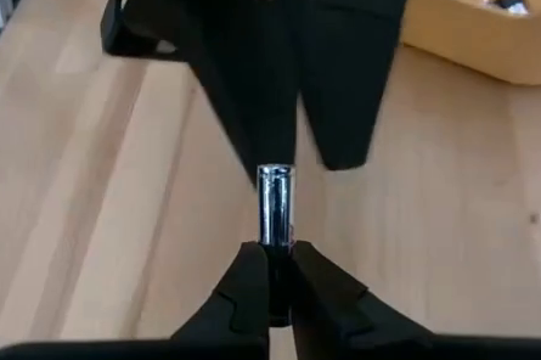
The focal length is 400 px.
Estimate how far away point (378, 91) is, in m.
0.093
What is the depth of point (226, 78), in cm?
11.3
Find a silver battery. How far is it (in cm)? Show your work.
Location: (275, 174)
Edges: (274, 248), (276, 164)
Size in pixels = √((276 − 274)² + (248 − 164)²) = 84 px
Real size ≈ 2.1 cm
Distance = focal length × real size ÷ size in pixels = 400 × 2.1 ÷ 84 = 10.0 cm
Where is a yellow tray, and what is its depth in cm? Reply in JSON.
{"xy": [531, 49], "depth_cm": 18.3}
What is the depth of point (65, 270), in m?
0.233
